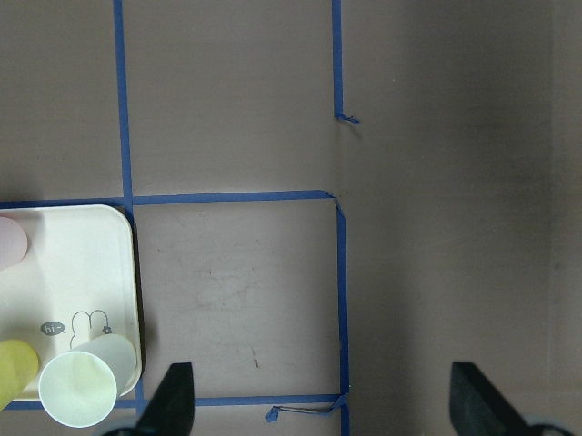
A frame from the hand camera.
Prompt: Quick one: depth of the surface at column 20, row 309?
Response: Depth: 19.1 inches.

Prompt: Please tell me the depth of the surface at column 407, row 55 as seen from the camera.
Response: Approximately 18.3 inches.

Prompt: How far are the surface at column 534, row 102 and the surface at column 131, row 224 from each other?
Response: About 18.6 inches.

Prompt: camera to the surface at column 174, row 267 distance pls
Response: About 19.0 inches.

